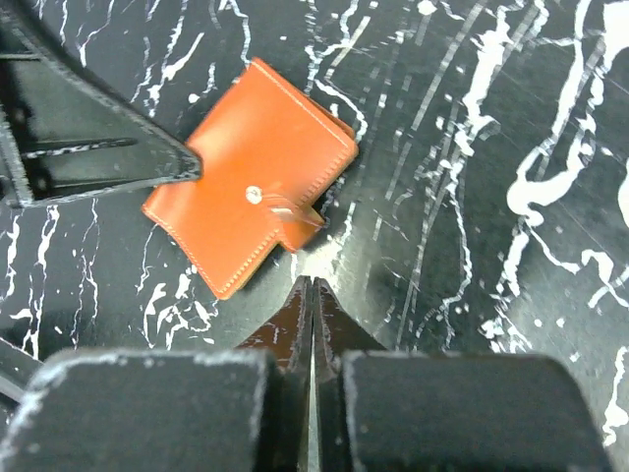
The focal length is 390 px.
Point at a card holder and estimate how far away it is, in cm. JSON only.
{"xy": [271, 149], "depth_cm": 19.0}
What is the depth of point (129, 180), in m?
0.20
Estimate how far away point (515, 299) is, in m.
0.16
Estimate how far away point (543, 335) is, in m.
0.16
